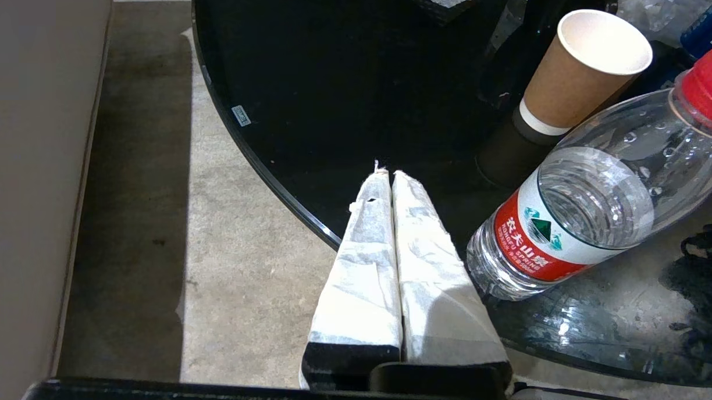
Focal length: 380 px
Operator: What's the distance from my viewpoint to point (655, 63), in cm? A rough figure will do.
Robot: 46 centimeters
Operator: Quick one: depth of point (98, 145), in cm? A rough figure will do.
Robot: 82 centimeters
Operator: From the camera, how far is point (280, 84), in cm? A rough figure will do.
Robot: 38 centimeters
Operator: Work out how far point (96, 372) is from the camera's viewpoint. Use cm. A rough figure will do.
Robot: 61 centimeters
